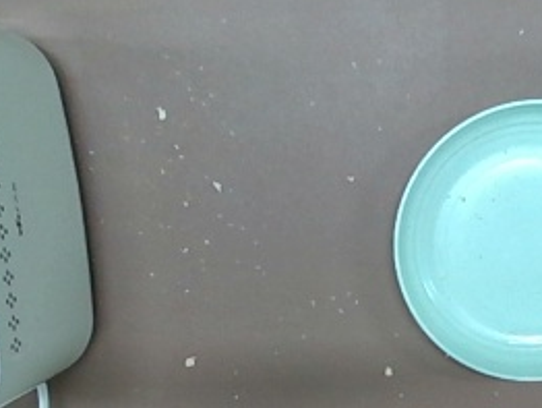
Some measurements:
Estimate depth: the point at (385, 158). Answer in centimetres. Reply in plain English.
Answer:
58.7 cm or so.
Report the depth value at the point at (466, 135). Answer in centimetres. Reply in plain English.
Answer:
Somewhere near 56.2 cm.
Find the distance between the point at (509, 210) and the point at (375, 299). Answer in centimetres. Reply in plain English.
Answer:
Just about 11.7 cm.
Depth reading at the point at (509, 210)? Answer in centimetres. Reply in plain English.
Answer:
Its depth is about 56.9 cm.
